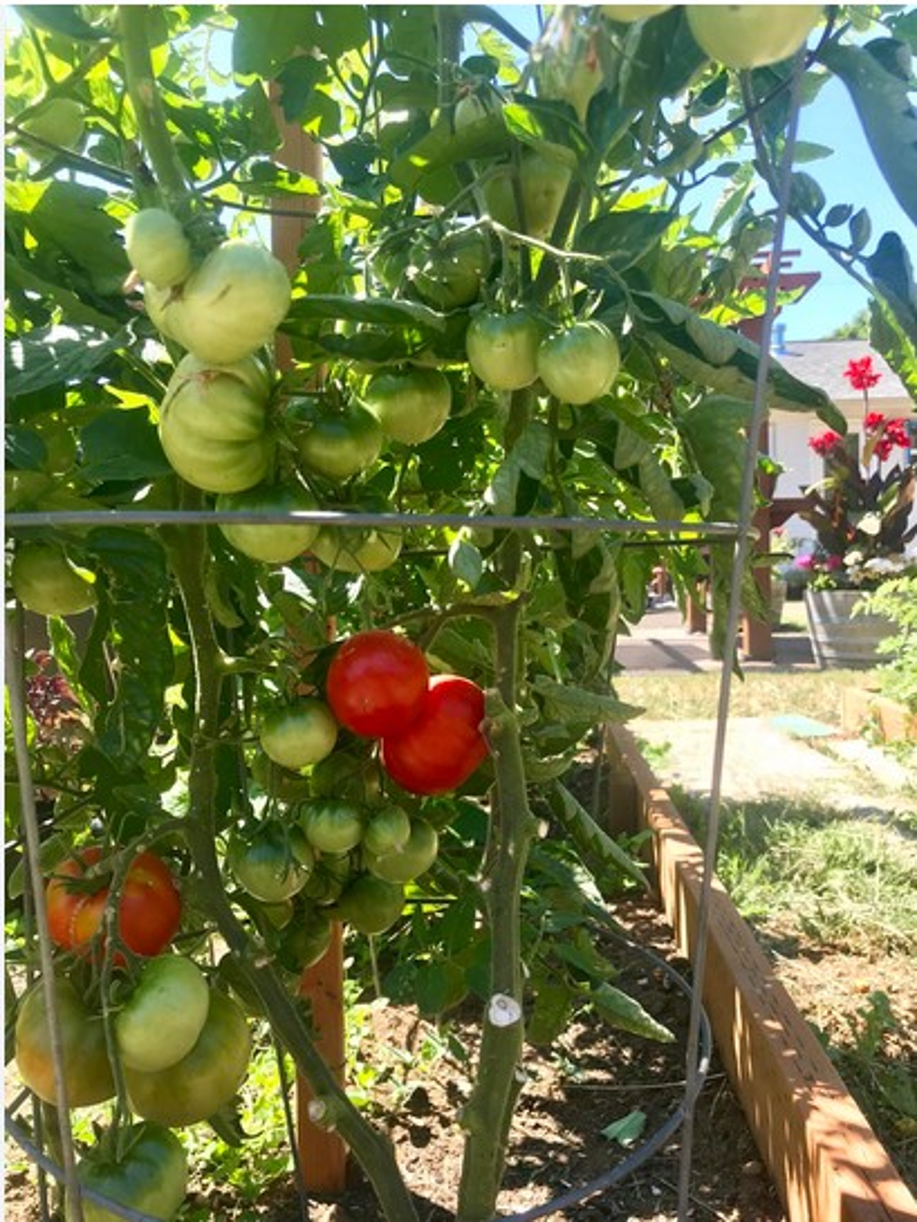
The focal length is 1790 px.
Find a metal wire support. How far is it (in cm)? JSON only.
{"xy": [732, 640], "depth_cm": 111.9}
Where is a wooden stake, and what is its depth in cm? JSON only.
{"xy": [317, 976], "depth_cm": 164.1}
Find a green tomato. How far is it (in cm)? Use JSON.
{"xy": [218, 424], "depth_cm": 104.5}
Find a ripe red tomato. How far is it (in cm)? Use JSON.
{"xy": [135, 902], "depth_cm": 118.5}
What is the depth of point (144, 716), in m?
1.211
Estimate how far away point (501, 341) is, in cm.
105.5
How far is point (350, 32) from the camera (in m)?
1.252
